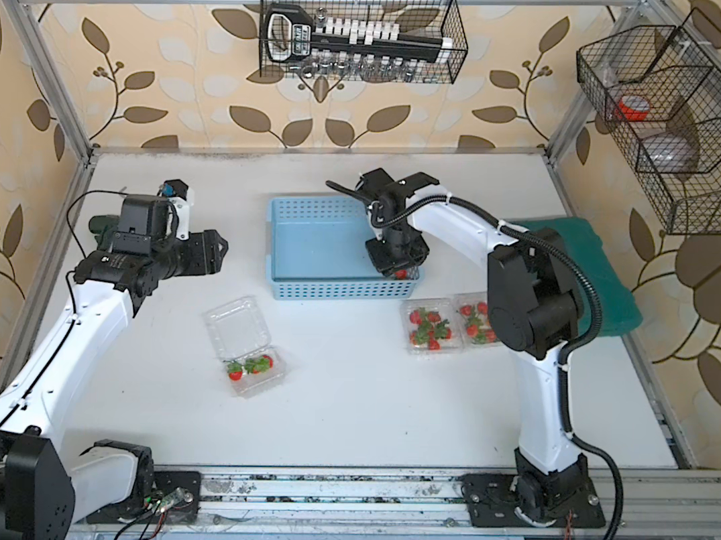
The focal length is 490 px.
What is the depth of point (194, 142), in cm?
125.7
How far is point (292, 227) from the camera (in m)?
1.08
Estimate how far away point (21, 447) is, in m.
0.40
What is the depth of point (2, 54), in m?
0.94
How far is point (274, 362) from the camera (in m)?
0.88
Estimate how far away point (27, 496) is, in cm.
39.8
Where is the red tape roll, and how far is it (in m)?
(631, 108), 0.829 m
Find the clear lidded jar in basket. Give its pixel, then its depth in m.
(654, 153), 0.736 m
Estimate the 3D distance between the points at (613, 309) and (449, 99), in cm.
55.0
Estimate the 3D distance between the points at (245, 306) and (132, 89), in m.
0.57
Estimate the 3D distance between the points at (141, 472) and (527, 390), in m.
0.52
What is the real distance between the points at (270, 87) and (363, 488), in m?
0.82
